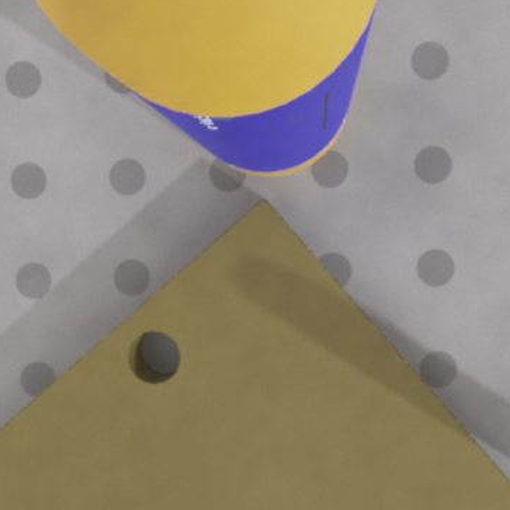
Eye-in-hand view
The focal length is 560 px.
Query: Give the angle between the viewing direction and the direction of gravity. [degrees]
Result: 6°
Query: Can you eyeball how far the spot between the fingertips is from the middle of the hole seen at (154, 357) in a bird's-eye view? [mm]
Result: 46 mm
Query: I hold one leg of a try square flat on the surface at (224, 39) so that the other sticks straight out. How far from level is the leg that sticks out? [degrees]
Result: 26°
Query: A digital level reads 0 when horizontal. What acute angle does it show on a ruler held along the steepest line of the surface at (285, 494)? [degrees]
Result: 0°
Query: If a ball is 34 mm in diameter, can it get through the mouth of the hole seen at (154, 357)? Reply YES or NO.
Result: NO
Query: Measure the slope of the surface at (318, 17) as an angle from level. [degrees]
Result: 64°
